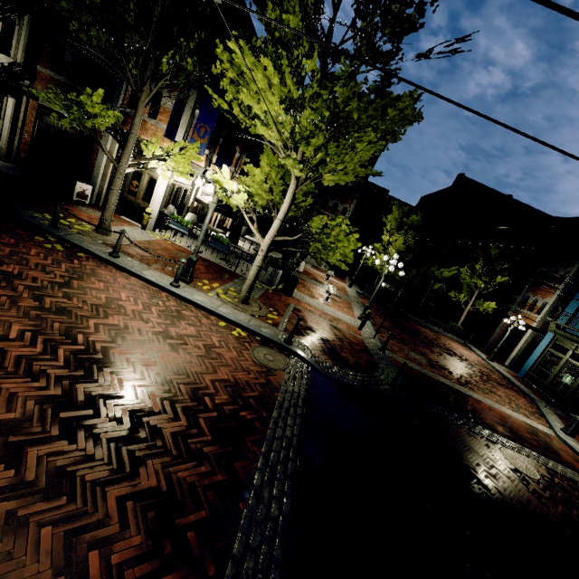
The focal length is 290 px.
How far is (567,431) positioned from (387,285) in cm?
922

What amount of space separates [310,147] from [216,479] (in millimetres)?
6501

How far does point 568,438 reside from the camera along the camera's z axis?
38.0ft

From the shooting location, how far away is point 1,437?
3133 mm

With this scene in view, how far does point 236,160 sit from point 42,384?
1738 cm

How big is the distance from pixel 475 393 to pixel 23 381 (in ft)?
47.6

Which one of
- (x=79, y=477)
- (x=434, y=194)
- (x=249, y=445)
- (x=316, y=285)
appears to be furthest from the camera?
(x=434, y=194)

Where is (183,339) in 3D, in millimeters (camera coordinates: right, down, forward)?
(-2342, 1106, 6379)

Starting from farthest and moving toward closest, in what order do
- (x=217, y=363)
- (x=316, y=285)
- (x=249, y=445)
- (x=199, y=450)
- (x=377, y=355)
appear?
(x=316, y=285) → (x=377, y=355) → (x=217, y=363) → (x=249, y=445) → (x=199, y=450)

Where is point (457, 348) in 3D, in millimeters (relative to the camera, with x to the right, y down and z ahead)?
(11567, 4084, 19953)

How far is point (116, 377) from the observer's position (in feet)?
15.0

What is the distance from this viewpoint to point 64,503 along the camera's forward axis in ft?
9.34

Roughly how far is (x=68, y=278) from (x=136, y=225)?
269 inches

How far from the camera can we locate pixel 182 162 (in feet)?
36.2

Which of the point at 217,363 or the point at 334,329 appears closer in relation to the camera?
the point at 217,363

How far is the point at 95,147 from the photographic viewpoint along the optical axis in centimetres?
1255

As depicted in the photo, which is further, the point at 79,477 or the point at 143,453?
the point at 143,453

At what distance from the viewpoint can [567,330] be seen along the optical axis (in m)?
18.4

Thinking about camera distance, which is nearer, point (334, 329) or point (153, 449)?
point (153, 449)

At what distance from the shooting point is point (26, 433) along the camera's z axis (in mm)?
3275

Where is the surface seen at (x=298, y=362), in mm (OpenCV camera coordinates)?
(230, 1950, 7750)

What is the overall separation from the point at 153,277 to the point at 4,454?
5871 mm

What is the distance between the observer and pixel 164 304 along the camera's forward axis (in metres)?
7.49
